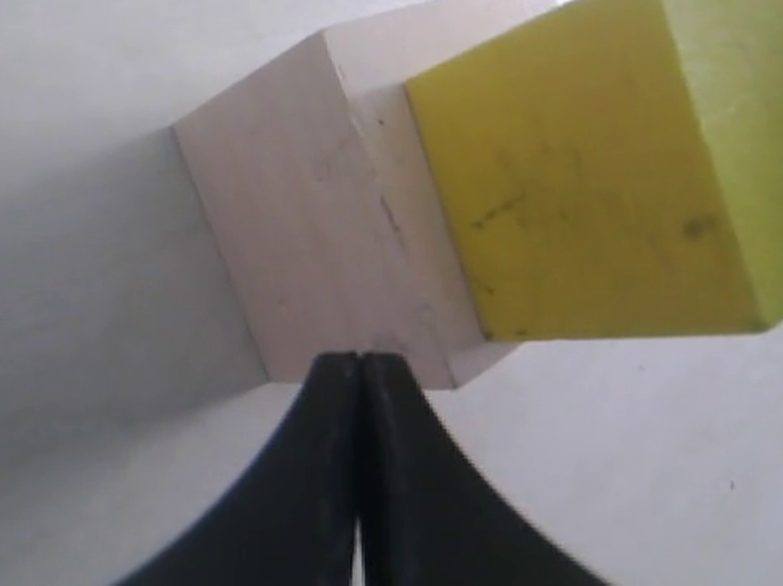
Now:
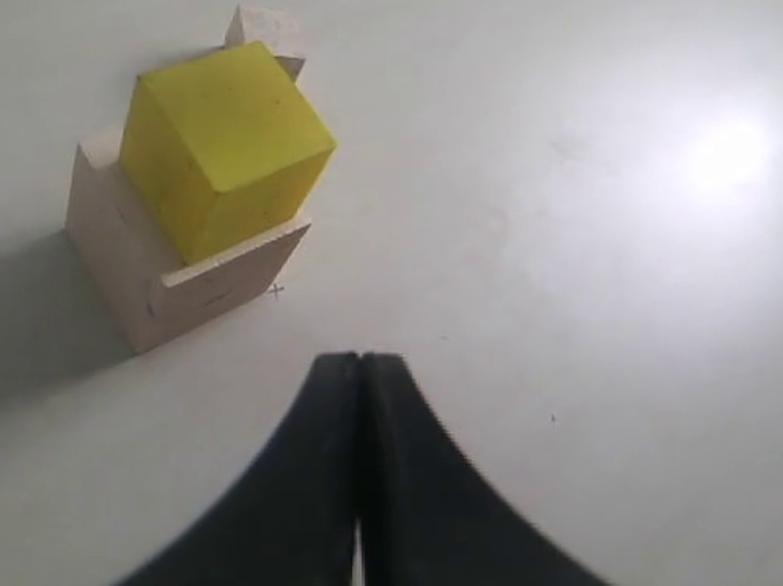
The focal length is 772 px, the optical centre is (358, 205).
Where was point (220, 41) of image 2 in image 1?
out of view
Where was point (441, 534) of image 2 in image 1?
on the gripper
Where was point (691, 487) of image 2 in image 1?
out of view
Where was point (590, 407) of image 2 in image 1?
[764, 473]
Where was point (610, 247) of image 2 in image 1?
out of view
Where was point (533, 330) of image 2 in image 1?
[726, 364]
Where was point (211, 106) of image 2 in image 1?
[755, 85]
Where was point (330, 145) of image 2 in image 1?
out of view
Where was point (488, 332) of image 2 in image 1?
[684, 364]
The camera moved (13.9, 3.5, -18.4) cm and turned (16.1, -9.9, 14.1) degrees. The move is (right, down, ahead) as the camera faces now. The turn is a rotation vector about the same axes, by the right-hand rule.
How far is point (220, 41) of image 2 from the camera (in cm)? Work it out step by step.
In image 1: out of view, so can't triangulate
Estimated depth ≈ 50.1 cm
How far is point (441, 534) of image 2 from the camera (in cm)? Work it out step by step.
In image 1: it moves with the camera, so can't triangulate
Estimated depth ≈ 7.1 cm
